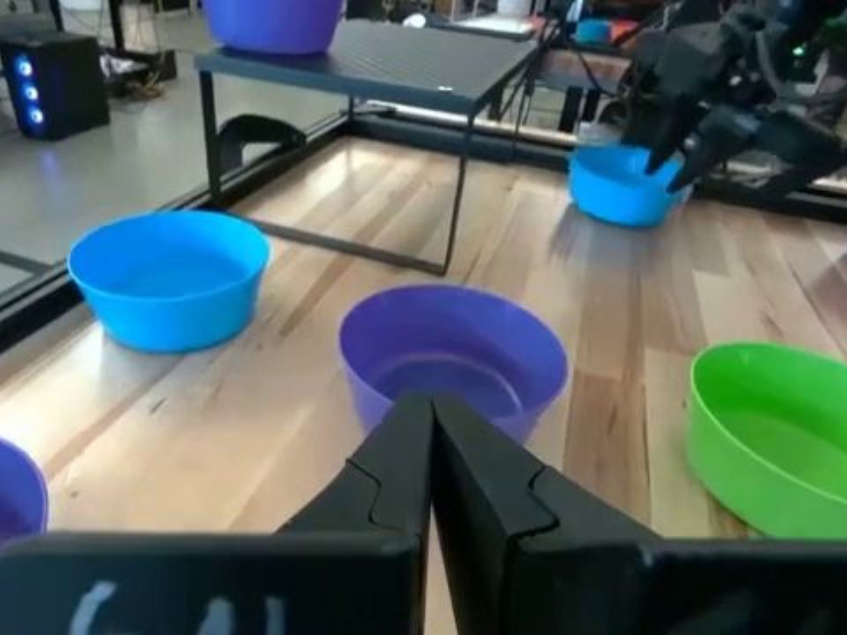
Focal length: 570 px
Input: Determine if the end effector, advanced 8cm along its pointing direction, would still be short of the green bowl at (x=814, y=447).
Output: Yes.
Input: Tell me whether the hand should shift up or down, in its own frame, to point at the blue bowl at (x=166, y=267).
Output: down
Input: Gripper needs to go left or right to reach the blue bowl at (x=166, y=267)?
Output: left
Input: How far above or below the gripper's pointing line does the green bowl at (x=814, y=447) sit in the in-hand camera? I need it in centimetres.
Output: 11.1 down
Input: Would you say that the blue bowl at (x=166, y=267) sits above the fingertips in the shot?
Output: Yes.
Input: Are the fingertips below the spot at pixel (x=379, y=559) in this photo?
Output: No.
